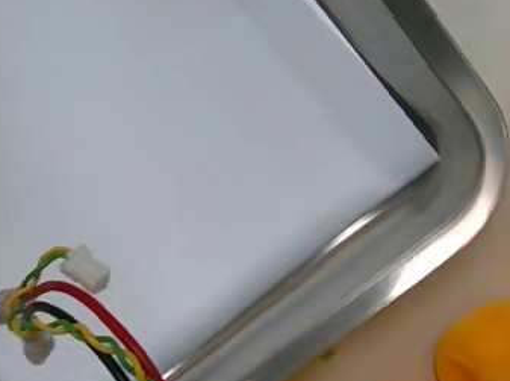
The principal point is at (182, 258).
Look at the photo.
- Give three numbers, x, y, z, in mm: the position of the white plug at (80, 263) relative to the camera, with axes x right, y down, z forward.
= (-43, 2, 255)
